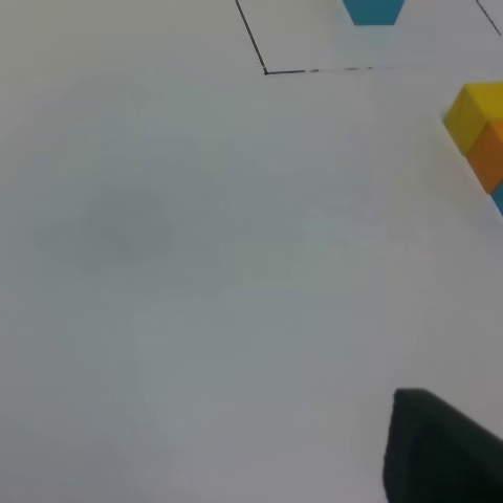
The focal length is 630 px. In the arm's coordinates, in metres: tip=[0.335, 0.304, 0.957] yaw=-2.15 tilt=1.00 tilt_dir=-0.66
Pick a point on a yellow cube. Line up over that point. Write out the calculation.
Yellow cube: pixel (472, 114)
Going straight down, the gripper lands: below the image
Gap right in the image ≈ 0.246 m
Gap up in the image ≈ 0.304 m
Image right, in the arm's axes = (cos(yaw), sin(yaw)) = (cos(-2.15), sin(-2.15)) = (-0.547, -0.837)
Image up, in the arm's axes = (-sin(yaw), cos(yaw)) = (0.837, -0.547)
Move = gap right × image right + gap up × image up = 0.246 × (-0.547, -0.837) + 0.304 × (0.837, -0.547) = (0.120, -0.372) m
New position = tip + move = (0.335, 0.304) + (0.120, -0.372) = (0.455, -0.068) m
Length of the move = √(0.120² + (-0.372)²) = 0.391 m
Lined up before moving (within 0.02 m)? 0.391 ≥ 0.02, so no
